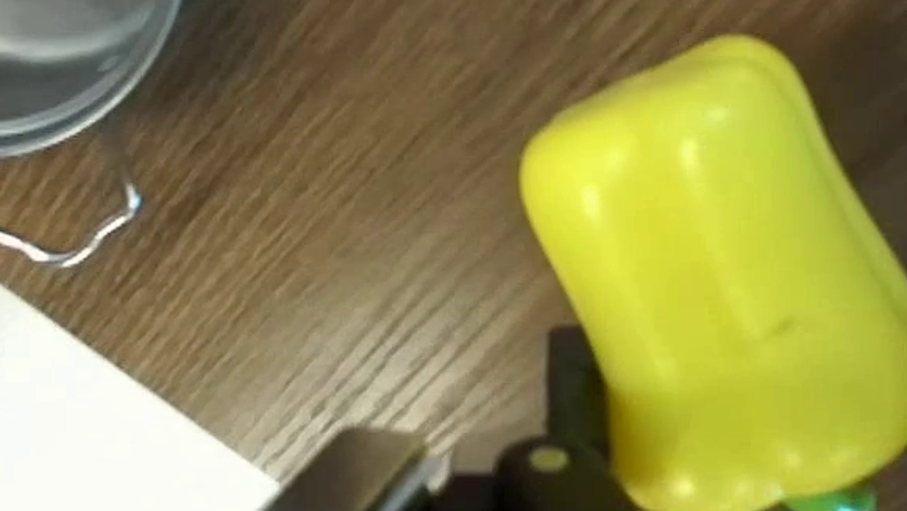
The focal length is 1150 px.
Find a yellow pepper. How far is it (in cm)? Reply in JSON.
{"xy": [736, 280], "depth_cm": 15.5}
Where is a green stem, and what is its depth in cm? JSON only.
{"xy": [839, 510], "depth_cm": 16.4}
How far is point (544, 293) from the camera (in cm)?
24.5
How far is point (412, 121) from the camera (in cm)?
23.2
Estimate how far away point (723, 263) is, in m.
0.155
